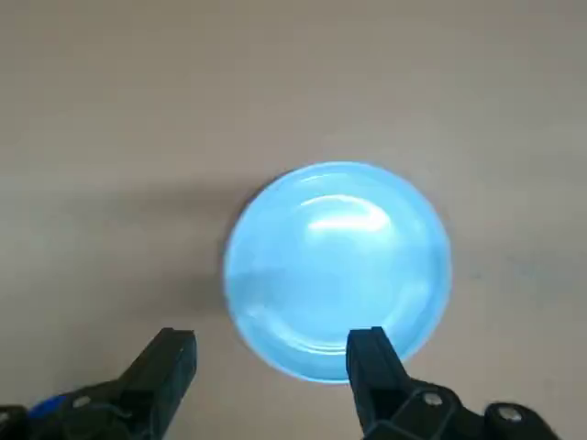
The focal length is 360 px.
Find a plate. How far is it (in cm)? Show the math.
Position in the image: (339, 249)
Edges: (229, 311), (443, 228)
Apparent size = sqrt((443 - 229)**2 + (311 - 228)**2) = 230 px
Real size ~ 20.1 cm
Depth = focal length * real size / apparent size = 360 * 20.1 / 230 = 31.5 cm
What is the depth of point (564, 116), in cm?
33.5
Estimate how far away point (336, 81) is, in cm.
31.8
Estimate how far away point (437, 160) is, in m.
0.331
